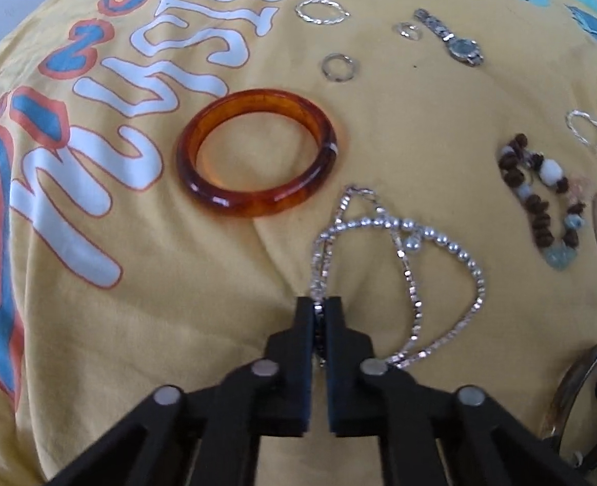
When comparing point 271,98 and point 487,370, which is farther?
point 271,98

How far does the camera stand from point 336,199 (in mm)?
133

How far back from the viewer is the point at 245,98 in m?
0.151

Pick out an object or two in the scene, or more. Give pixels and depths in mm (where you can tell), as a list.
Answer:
- bed [170, 340]: 111 mm
- amber bangle [256, 153]
- silver chain bracelet [426, 238]

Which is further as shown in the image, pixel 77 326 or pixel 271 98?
pixel 271 98

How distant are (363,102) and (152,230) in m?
0.124

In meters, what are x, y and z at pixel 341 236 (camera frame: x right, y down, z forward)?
(0.017, -0.003, 0.126)

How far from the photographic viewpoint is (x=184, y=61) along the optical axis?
16.6cm

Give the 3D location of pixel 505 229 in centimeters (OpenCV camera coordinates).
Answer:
(9.6, -0.5, 12.5)

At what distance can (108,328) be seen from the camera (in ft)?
0.367

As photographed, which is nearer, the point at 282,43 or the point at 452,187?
the point at 452,187

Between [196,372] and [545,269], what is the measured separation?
0.160m

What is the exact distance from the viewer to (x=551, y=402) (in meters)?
0.094

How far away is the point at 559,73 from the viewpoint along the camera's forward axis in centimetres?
16.4

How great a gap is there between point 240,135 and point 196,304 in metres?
0.082

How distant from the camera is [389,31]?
0.180m

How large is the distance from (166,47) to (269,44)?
7.3 centimetres

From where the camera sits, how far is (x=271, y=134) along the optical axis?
0.146m
